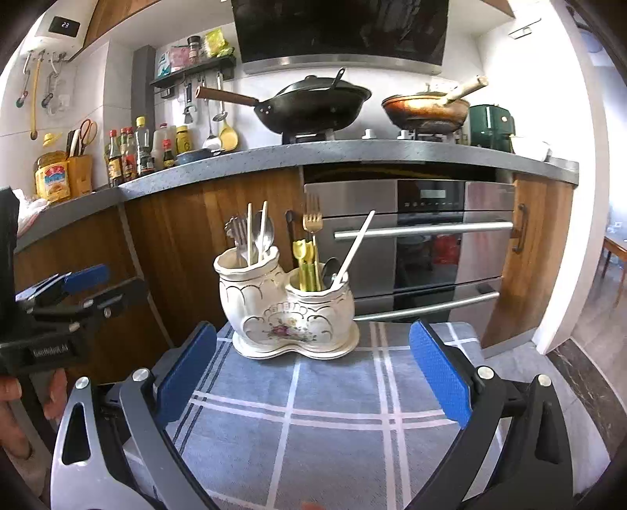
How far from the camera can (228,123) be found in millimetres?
912

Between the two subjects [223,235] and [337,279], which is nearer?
[337,279]

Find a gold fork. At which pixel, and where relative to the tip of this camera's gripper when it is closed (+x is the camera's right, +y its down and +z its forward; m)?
[312,228], offset (0.002, -0.079, 0.223)

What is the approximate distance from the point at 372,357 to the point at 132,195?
608 millimetres

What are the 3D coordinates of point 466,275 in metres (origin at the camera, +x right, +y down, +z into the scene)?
(0.445, 0.051, 0.585)

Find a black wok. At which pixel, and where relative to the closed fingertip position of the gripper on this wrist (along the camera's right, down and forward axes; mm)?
[314,104], offset (8, -451, 434)

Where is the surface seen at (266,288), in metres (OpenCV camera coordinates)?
(-0.053, 0.037, 0.282)

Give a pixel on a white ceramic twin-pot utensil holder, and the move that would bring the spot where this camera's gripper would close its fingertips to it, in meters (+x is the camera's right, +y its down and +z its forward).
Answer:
[290, 314], offset (-0.026, 0.033, 0.160)

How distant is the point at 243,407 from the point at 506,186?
0.771 meters

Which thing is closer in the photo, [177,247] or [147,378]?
[147,378]

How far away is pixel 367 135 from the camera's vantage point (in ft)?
1.865

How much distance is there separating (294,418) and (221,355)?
16.3 cm

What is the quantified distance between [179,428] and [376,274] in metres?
0.516

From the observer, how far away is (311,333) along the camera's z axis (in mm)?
287

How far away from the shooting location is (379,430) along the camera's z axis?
0.686 feet

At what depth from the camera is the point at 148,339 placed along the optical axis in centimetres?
56.1

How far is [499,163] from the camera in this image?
1.423ft

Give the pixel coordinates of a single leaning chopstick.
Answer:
(355, 247)

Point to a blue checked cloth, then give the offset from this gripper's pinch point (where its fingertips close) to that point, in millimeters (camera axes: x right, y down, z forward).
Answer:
[314,400], offset (3, 141, 132)

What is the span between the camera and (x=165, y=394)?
0.200 feet

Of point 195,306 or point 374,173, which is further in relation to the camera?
point 195,306

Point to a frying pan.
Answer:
(427,110)

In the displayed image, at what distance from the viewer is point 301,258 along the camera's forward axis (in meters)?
0.328
